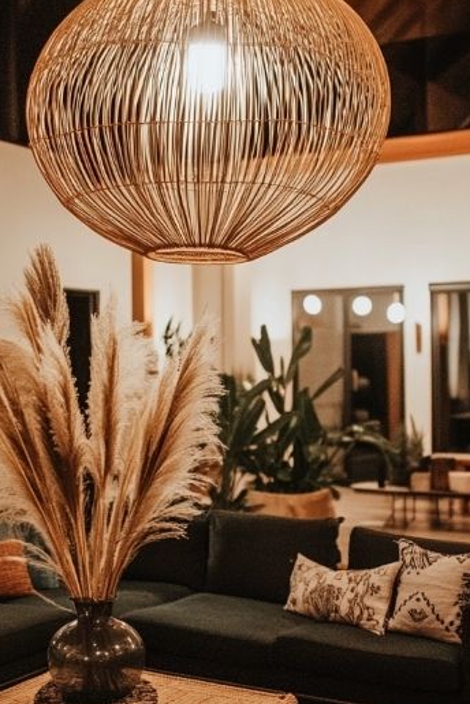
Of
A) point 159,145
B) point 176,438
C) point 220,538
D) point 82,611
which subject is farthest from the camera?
point 220,538

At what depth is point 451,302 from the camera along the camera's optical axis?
10.9 meters

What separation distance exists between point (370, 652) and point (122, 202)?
7.71 feet

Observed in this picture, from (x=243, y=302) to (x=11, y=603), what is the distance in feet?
25.3

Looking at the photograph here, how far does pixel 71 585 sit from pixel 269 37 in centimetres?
151

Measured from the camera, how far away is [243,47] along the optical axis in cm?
210

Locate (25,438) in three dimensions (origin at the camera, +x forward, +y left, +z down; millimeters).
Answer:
(2410, 477, 198)

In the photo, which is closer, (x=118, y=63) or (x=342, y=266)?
(x=118, y=63)

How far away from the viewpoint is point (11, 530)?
5.03 m

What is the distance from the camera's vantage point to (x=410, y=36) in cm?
1116

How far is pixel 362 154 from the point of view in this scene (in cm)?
223

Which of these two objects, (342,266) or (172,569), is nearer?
(172,569)

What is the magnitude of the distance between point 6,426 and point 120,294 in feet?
28.8

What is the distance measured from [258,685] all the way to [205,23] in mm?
2870

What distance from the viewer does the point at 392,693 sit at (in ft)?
12.7

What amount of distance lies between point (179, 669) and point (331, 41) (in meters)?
2.96

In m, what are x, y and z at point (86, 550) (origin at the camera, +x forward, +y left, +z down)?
(2.73, 0.38, 0.51)

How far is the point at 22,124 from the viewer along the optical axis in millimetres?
10118

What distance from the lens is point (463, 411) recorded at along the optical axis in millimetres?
10895

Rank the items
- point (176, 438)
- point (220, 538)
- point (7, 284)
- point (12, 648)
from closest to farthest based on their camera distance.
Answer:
point (176, 438)
point (12, 648)
point (220, 538)
point (7, 284)

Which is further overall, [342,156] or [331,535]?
[331,535]

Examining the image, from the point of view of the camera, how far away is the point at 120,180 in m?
2.13

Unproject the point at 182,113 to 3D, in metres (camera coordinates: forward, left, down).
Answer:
(2.08, 0.10, -0.47)
